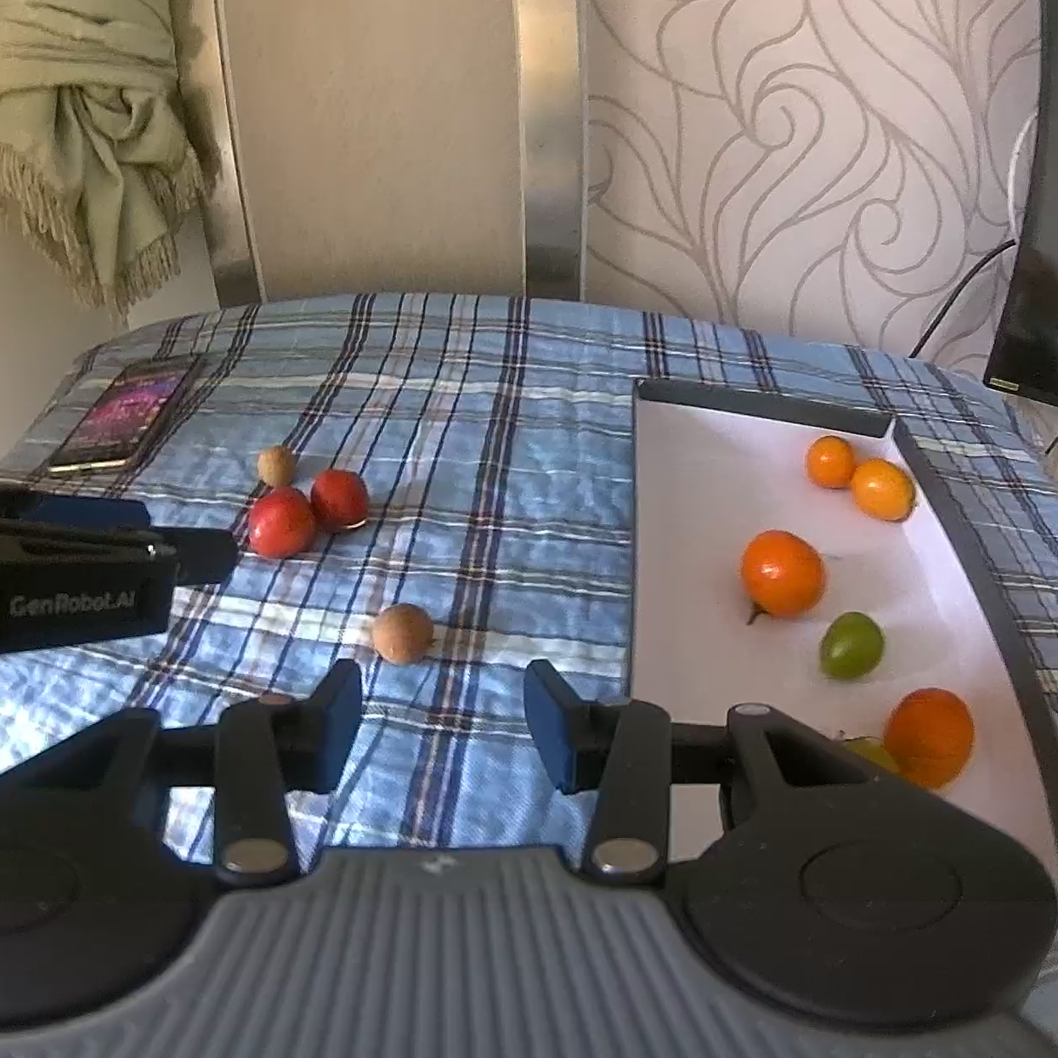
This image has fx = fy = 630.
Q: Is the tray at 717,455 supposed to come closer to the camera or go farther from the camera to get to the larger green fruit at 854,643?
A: closer
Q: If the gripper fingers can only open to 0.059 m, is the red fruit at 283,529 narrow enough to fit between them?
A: Yes
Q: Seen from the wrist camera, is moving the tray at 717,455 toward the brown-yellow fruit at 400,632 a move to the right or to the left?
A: left
